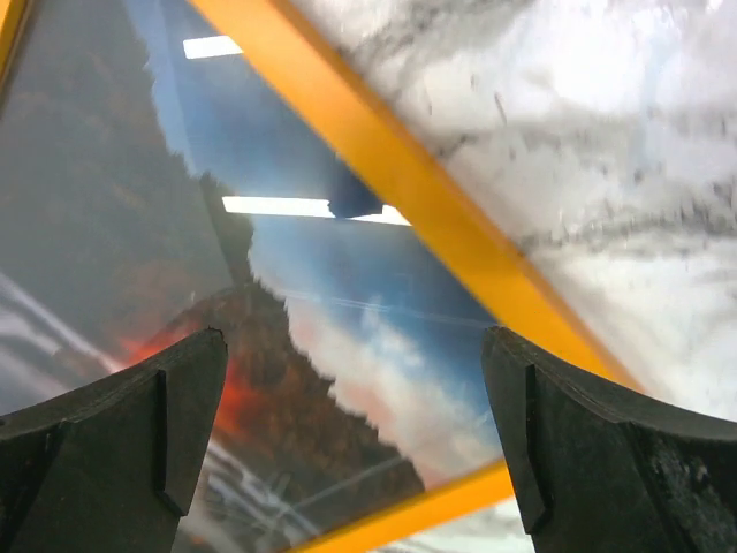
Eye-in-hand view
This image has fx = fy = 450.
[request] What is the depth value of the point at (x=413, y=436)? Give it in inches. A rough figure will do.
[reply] 10 in
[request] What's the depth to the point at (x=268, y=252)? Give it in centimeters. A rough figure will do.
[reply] 22 cm
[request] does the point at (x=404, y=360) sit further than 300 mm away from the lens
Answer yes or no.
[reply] no
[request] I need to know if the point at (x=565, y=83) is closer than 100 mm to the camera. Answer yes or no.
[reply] no
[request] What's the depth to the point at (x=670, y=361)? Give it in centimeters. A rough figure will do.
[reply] 20 cm
